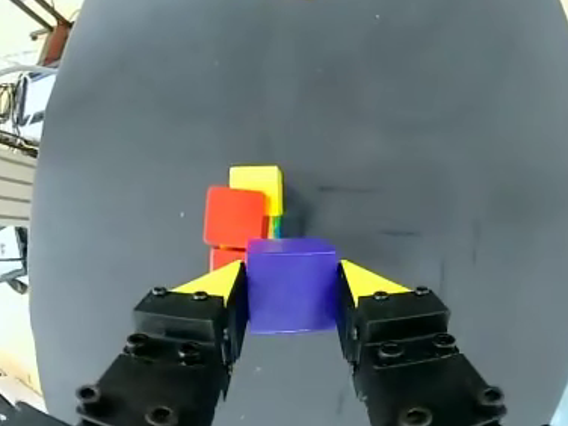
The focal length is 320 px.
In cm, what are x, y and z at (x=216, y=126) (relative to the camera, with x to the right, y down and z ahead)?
(-6.3, -7.9, 28.5)

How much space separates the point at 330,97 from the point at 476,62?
0.536 ft

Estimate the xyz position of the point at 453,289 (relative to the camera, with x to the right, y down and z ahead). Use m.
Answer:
(0.154, 0.078, 0.262)

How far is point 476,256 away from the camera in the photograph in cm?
25.9

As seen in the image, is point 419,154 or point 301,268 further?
point 419,154

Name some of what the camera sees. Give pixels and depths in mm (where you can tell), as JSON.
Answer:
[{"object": "purple cube", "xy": [292, 284], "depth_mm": 96}, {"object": "yellow cube", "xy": [259, 188]}, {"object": "red cube", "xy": [236, 218], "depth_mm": 161}]

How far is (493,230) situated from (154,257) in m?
0.322

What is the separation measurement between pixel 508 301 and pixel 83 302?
17.49 inches

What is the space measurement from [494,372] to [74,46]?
2.056ft

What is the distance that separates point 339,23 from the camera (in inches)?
10.75

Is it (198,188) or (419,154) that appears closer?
(419,154)

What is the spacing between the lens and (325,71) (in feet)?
0.901

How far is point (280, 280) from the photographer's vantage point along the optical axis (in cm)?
9.6

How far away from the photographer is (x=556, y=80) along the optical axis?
24.4cm

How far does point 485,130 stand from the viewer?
258 millimetres

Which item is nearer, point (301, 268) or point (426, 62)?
point (301, 268)

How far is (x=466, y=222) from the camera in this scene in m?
0.261

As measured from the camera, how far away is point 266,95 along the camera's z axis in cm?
28.0
